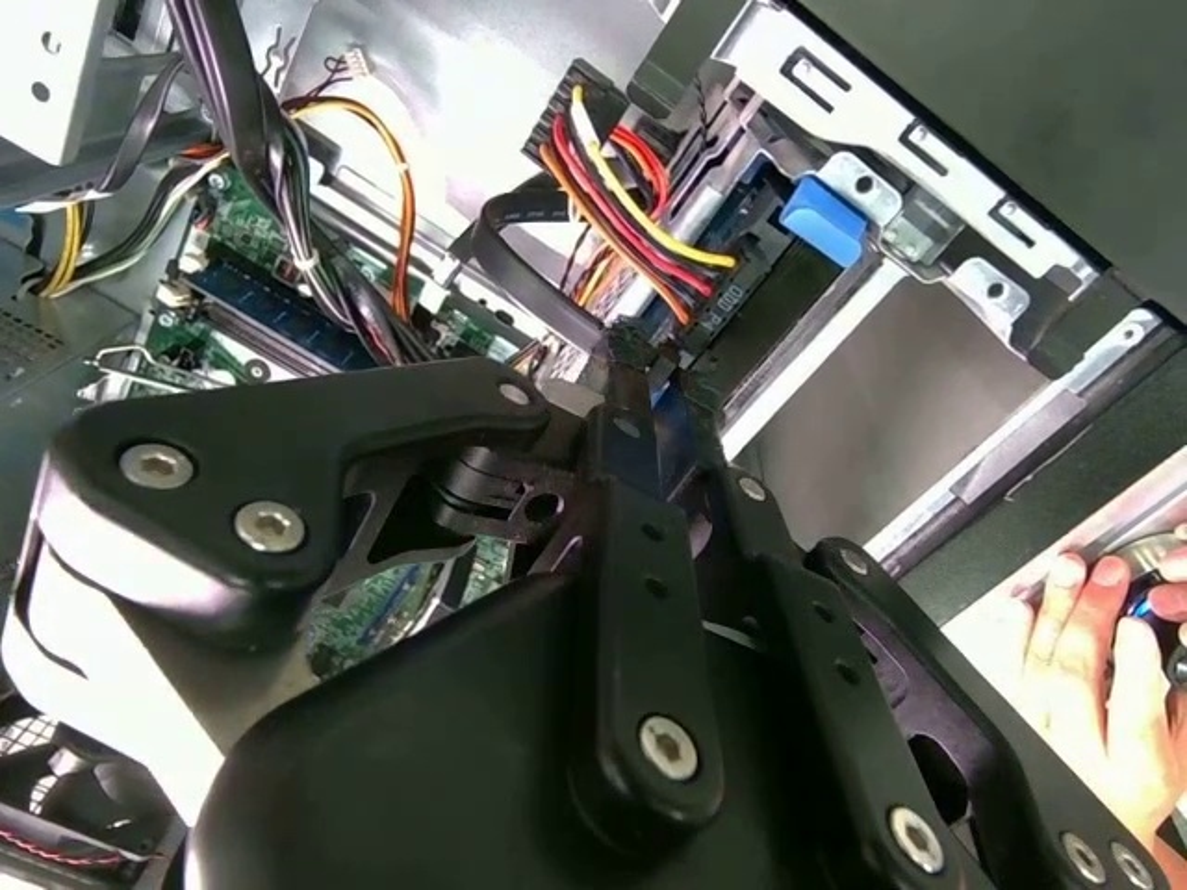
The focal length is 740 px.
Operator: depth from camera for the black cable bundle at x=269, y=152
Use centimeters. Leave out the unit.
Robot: 21.4
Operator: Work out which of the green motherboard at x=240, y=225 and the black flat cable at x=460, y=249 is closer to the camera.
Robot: black flat cable
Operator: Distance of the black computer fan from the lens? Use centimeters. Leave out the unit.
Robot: 30.6
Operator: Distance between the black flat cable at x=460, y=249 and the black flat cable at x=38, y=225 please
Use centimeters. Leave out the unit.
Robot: 21.2
